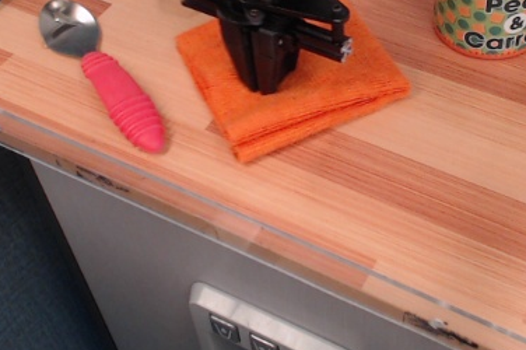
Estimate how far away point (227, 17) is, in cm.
43.9
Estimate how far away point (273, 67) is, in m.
0.446
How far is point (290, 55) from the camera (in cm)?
43.6
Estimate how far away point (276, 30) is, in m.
0.428
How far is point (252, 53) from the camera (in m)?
0.465
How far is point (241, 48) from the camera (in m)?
0.452
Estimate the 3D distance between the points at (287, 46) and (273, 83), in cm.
3.3
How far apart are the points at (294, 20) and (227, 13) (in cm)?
3.7
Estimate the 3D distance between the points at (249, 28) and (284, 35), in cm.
3.5
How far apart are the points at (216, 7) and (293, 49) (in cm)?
4.6
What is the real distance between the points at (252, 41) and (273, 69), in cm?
2.4
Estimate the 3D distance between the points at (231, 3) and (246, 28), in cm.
1.6
